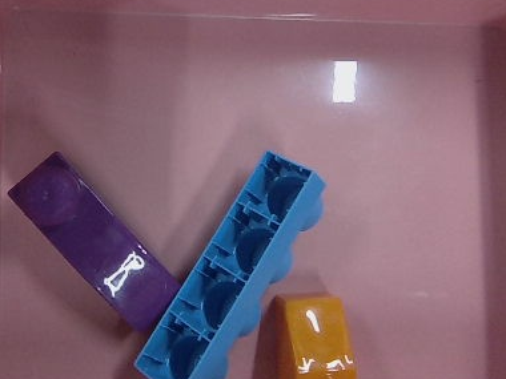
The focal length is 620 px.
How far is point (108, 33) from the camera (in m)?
0.35
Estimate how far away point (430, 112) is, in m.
0.37
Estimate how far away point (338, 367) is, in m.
0.31
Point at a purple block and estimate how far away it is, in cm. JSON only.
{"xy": [92, 238], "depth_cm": 30.5}
